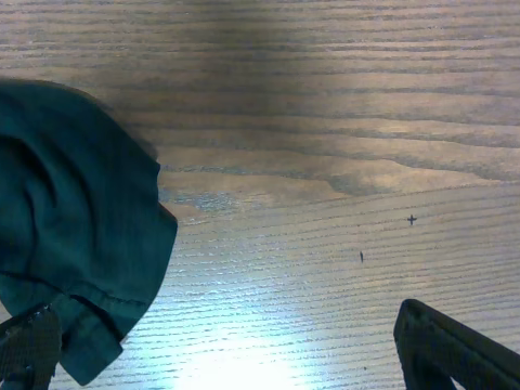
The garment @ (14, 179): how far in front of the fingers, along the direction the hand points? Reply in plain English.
For the fingertips to be even with the garment @ (14, 179), the arm must advance 8.5 cm.

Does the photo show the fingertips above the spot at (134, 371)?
Yes.

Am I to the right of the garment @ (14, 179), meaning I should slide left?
yes

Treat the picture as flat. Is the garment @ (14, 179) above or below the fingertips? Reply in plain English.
In the picture, the garment @ (14, 179) is above the fingertips.

